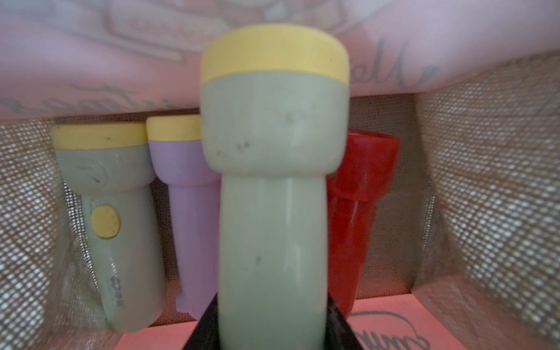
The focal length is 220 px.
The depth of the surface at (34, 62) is 6.3 cm.
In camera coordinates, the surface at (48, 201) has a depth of 9.9 cm.
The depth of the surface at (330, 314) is 7.1 cm.
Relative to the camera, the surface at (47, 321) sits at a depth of 8.5 cm.
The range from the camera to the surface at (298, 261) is 6.2 cm.
